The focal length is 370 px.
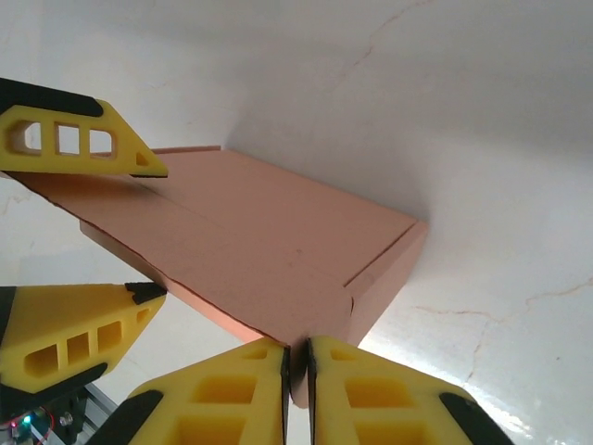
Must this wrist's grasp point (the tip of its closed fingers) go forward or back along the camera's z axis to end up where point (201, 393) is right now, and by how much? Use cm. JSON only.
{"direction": "back", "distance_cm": 2.5}

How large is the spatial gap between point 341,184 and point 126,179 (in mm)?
123

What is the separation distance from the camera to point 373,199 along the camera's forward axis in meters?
0.21

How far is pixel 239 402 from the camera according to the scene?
0.07 meters

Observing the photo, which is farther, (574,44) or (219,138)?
(219,138)

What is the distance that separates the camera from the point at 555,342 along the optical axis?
17.5cm

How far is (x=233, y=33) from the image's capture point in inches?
10.00

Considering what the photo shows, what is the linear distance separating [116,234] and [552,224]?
0.19m

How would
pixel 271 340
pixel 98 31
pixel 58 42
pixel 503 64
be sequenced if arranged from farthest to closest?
1. pixel 58 42
2. pixel 98 31
3. pixel 503 64
4. pixel 271 340

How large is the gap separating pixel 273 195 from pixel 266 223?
4.0 cm

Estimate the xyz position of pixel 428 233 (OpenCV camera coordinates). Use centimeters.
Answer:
(7.4, 0.6, 20.0)

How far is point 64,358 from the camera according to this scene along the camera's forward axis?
5.02 inches

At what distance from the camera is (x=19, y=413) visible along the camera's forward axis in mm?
119

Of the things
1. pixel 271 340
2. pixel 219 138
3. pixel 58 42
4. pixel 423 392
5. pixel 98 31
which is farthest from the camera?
pixel 58 42

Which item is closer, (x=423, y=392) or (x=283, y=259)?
(x=423, y=392)

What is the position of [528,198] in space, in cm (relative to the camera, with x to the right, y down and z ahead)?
(11.4, -1.2, 17.6)

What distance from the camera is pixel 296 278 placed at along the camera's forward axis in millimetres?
108

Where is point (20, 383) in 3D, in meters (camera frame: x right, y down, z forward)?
(-0.089, 0.052, 0.117)

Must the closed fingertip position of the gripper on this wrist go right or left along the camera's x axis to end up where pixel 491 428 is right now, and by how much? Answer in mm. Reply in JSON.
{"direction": "right", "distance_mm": 28}

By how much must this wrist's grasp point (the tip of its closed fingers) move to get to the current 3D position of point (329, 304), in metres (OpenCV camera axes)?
(0.008, -0.011, 0.006)

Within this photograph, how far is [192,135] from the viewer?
27.9cm

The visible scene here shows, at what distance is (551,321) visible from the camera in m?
0.17

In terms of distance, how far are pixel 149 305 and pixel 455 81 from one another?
185mm

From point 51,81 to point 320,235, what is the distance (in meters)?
0.37

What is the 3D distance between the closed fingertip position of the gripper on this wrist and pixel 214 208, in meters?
0.07

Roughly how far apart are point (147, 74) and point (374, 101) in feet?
0.65
